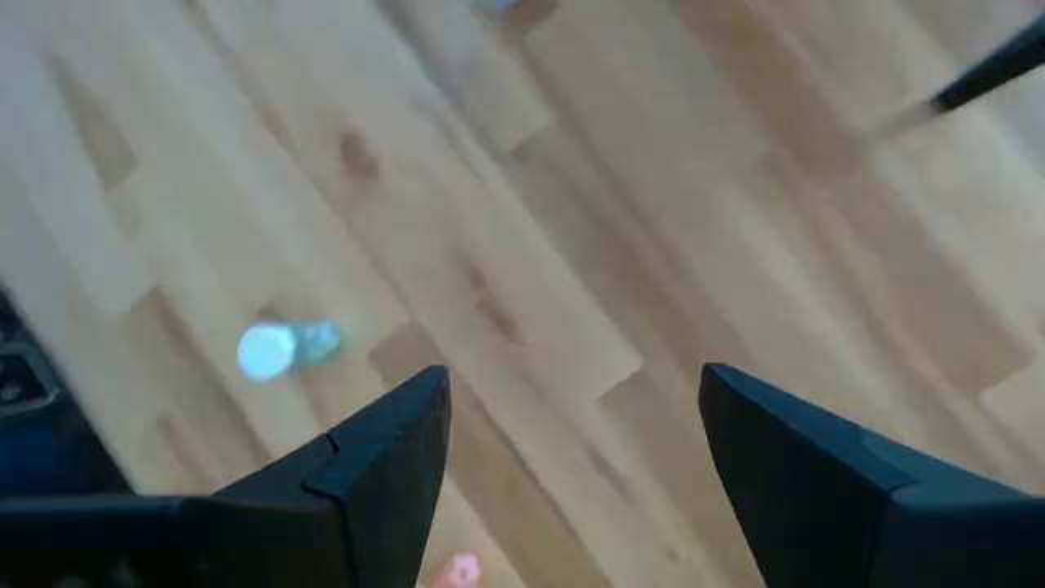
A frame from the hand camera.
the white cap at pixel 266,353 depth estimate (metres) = 0.267
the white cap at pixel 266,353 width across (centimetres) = 3.1
